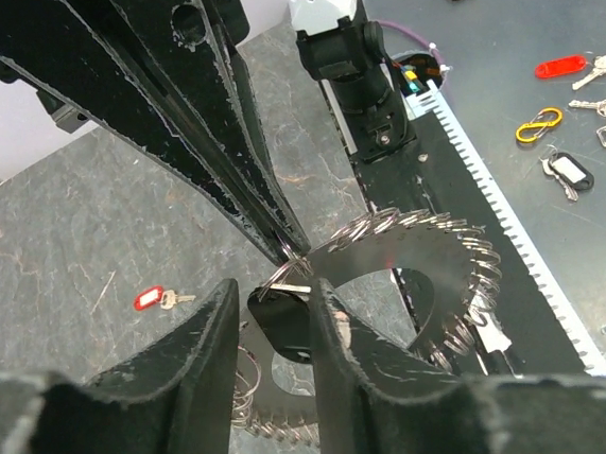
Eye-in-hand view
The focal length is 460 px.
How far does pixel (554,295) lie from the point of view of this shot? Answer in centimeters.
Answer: 41.5 cm
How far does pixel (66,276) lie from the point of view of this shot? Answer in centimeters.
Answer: 68.5 cm
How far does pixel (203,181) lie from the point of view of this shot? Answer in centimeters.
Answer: 12.7 cm
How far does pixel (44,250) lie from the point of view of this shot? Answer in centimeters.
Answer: 73.9 cm
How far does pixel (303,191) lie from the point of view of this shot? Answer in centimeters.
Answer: 58.5 cm
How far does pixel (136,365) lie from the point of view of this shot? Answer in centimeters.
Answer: 8.0 cm
